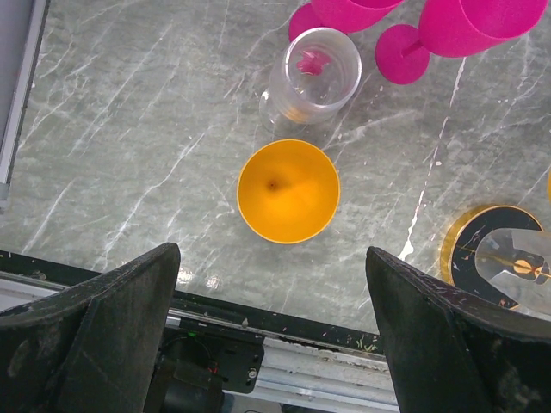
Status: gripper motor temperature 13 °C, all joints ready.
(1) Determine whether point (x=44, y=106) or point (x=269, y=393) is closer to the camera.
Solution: point (x=44, y=106)
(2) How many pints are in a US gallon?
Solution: 8 pints
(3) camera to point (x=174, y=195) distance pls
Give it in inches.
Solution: 16.5
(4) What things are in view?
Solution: An orange cup, pink goblets, clear drinkware, a round black and orange item, a grey marbled surface and two black gripper fingers.
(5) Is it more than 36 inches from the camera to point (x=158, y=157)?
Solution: no
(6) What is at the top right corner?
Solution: A pink goblet
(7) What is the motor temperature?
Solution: 13 °C
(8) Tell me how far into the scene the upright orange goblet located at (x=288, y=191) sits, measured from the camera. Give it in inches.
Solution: 14.5
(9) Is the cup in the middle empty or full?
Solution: It looks empty.
